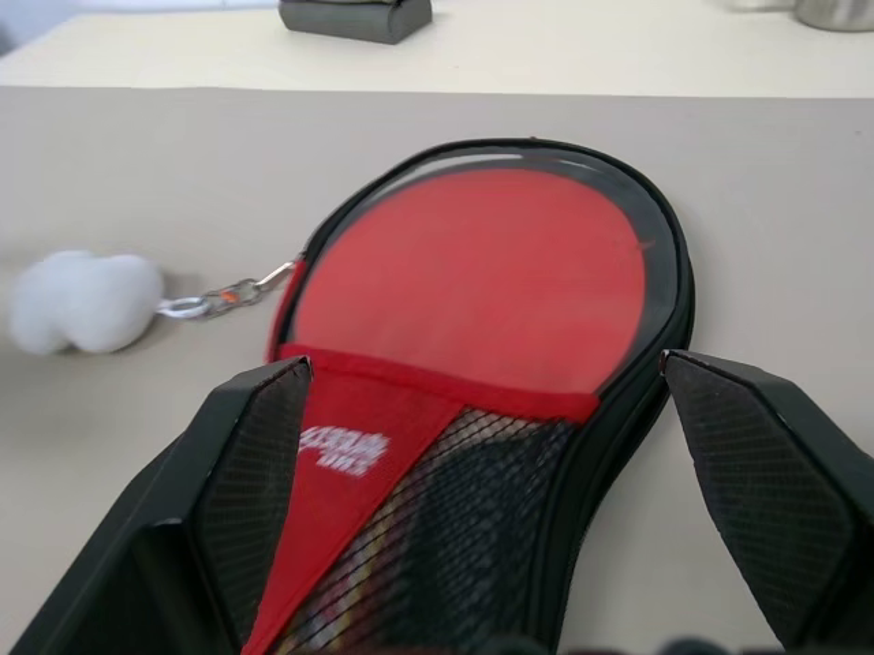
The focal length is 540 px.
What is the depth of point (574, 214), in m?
0.263
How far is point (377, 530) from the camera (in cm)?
16.7
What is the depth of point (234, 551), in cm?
6.7
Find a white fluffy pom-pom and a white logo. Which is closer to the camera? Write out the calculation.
White fluffy pom-pom: at (86, 300), depth: about 24.1 cm
White logo: at (350, 450), depth: about 18.5 cm
Compare the depths: 18.5 < 24.1
Closer: white logo
